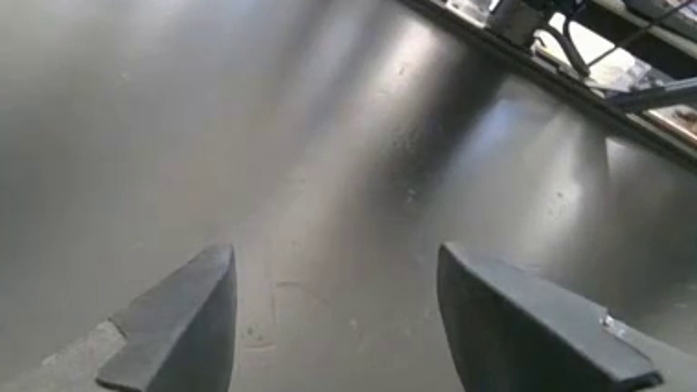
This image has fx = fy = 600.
From the camera's viewpoint, the farther of the surface at (407, 262) and the surface at (600, 348) is the surface at (407, 262).
From the viewpoint of this photo, the surface at (398, 181) is 38 cm away.
The range from the camera to the surface at (344, 146) is 38 cm.
Looking at the surface at (683, 35) and the surface at (210, 359), the camera sits closer to the surface at (210, 359).
